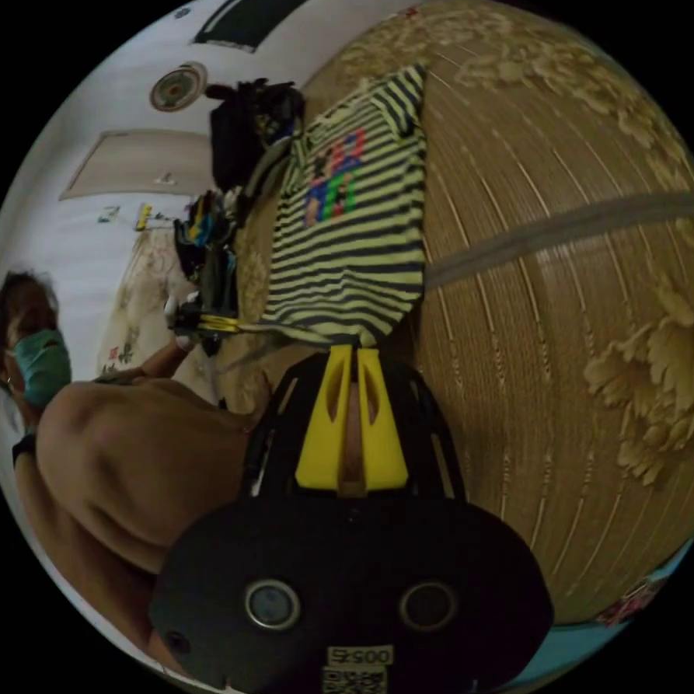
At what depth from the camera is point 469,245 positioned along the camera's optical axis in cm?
30.4

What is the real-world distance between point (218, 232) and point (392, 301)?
136.8cm

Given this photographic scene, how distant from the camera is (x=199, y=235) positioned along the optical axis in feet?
3.62

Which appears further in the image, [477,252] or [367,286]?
[367,286]

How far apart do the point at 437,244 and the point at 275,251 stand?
24.30 inches

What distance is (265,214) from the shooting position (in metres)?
0.86

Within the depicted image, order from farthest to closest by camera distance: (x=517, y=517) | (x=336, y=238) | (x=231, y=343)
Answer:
(x=231, y=343)
(x=336, y=238)
(x=517, y=517)

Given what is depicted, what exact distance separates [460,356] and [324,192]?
1.854 ft

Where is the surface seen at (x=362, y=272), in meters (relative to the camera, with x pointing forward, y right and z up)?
(0.466, 0.033, 0.164)

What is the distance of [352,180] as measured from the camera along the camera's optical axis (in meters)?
0.46

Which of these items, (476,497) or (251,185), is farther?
(251,185)

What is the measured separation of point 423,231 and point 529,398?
0.34 meters

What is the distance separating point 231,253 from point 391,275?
1183mm

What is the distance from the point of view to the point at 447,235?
0.33 m

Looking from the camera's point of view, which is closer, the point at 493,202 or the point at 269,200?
the point at 493,202

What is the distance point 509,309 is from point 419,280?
16.3cm

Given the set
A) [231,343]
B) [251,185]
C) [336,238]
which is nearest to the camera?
[336,238]

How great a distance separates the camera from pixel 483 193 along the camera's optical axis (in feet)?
0.87

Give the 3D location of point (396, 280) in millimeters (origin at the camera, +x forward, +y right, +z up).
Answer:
(406, 95, 130)

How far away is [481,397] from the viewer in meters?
0.31

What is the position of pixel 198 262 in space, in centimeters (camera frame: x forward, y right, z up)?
(136.1, -111.4, 64.2)

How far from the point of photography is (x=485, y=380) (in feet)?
1.00

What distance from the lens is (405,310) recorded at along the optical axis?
394 millimetres
